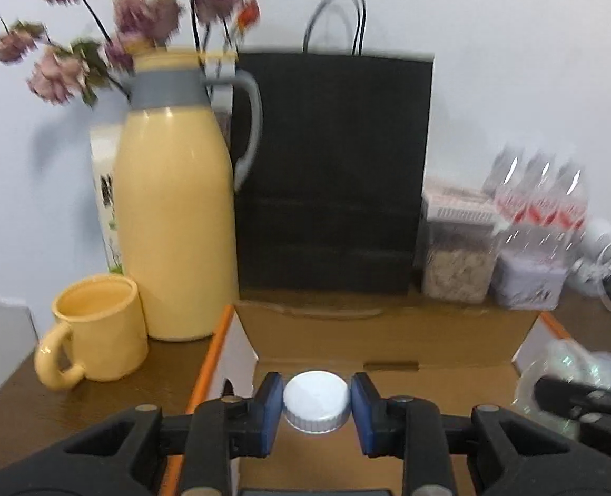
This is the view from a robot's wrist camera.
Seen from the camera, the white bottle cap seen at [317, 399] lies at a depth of 13 centimetres.
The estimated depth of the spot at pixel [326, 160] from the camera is 50 centimetres.
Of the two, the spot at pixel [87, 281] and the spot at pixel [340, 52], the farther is the spot at pixel [340, 52].
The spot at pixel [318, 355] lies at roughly 39 centimetres from the camera.
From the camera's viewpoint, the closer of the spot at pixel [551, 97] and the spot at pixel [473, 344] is the spot at pixel [473, 344].
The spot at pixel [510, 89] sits 54 centimetres from the camera.
